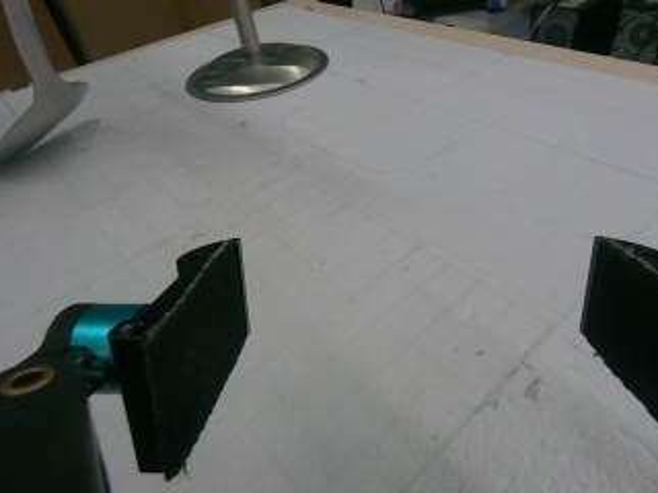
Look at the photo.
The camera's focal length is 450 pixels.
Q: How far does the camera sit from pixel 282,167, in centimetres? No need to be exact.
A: 32 cm
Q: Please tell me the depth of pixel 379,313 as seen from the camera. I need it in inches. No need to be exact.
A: 8 in
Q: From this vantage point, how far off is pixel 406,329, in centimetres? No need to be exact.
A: 20 cm
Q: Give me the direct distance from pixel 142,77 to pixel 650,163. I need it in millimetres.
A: 498 mm
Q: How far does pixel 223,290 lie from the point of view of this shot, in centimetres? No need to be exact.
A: 9 cm
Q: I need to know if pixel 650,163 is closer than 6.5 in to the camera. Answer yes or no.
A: No
